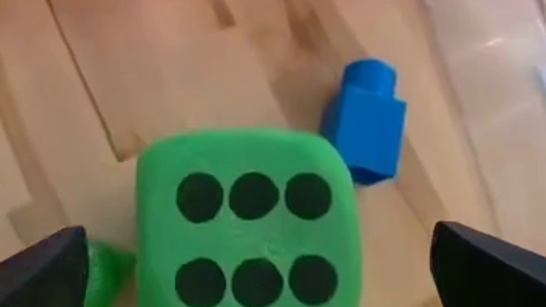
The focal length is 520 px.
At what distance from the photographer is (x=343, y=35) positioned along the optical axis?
29.1 cm

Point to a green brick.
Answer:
(96, 299)

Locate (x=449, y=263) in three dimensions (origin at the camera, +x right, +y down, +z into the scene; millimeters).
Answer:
(37, 23, 111)

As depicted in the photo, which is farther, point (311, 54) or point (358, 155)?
point (311, 54)

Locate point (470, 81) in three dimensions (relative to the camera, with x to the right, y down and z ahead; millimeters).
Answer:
(110, -40, 302)

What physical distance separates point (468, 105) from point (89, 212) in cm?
21.1

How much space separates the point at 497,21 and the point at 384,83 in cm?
10.6

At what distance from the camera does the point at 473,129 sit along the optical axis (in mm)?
295

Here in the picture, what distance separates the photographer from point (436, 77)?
298 millimetres

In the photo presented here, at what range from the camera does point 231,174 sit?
181mm

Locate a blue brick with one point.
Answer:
(368,118)

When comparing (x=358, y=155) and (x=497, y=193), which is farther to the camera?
(x=497, y=193)

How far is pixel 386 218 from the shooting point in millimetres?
273

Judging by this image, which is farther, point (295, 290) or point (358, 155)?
point (358, 155)

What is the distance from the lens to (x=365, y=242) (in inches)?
10.52

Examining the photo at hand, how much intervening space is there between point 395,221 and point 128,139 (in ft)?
0.469

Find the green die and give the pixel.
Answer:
(250, 264)

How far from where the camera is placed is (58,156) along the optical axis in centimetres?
24.4

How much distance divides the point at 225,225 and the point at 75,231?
8.0 centimetres

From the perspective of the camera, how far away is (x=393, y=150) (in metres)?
0.247
